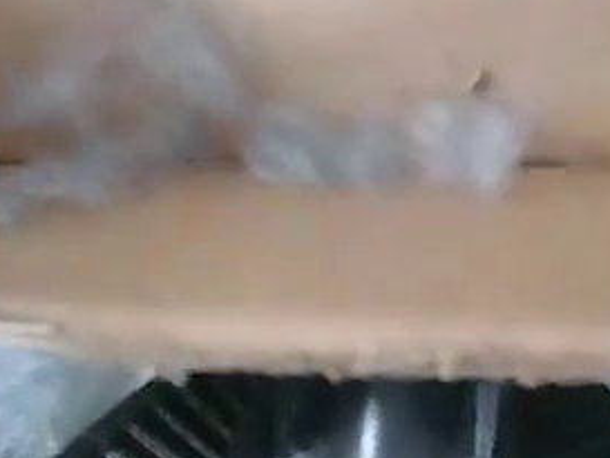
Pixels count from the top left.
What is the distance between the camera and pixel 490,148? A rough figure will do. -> It's about 12 centimetres away.
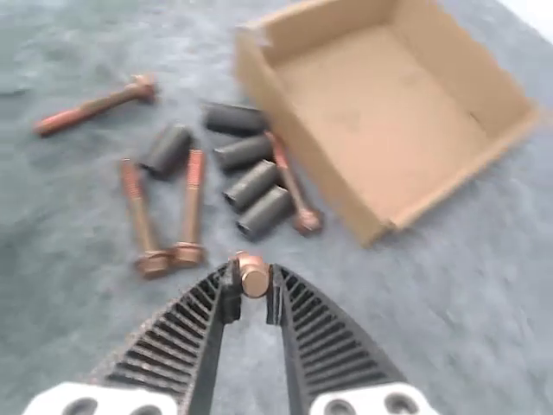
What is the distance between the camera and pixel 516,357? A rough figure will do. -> It's about 24 centimetres away.
